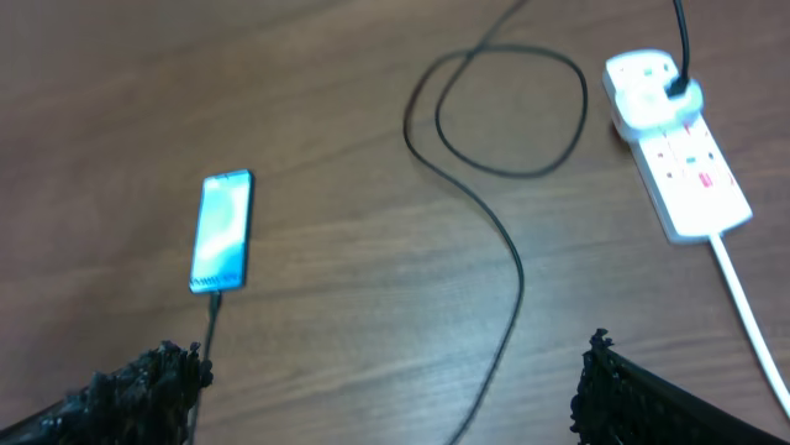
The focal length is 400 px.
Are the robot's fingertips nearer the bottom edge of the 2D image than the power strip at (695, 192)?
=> yes
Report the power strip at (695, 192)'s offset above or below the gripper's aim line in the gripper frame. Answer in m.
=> 0.054 down
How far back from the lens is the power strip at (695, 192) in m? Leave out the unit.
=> 0.359
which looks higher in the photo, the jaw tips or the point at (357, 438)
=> the jaw tips
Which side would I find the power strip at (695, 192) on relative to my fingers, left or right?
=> right
